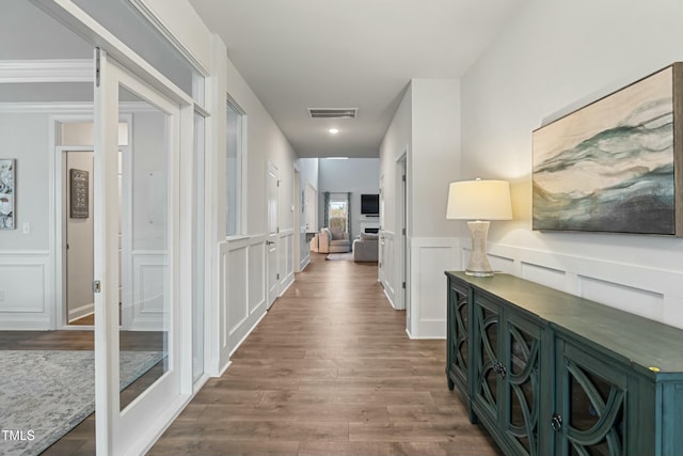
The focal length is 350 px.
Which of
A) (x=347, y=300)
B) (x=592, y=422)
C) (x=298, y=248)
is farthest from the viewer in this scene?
(x=298, y=248)

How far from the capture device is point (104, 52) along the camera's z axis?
5.13 feet

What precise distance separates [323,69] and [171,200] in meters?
1.94

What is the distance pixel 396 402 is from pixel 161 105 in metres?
2.34

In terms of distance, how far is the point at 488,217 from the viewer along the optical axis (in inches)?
86.1

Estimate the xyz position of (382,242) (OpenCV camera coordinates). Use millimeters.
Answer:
(727, 264, 6227)

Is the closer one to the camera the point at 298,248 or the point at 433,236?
the point at 433,236

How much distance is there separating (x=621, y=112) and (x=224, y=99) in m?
2.59

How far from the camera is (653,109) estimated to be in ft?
4.11

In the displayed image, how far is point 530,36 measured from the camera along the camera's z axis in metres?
2.17

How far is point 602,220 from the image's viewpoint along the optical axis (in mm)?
1508

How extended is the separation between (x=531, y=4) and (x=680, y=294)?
186 cm

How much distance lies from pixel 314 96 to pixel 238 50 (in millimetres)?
1226

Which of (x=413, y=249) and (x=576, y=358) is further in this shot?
(x=413, y=249)

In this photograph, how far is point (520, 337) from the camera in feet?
4.79

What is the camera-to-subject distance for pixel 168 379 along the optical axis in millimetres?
2172

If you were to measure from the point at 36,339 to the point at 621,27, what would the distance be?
4.89 m

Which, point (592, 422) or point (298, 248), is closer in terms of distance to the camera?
point (592, 422)

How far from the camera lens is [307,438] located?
6.25ft

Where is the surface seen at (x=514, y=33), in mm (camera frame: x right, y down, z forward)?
(1172, -1312, 2379)

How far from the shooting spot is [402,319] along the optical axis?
414 centimetres

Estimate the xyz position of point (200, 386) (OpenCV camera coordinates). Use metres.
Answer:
(-0.99, 1.10, 2.46)

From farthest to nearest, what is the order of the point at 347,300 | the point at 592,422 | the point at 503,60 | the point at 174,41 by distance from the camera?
1. the point at 347,300
2. the point at 503,60
3. the point at 174,41
4. the point at 592,422
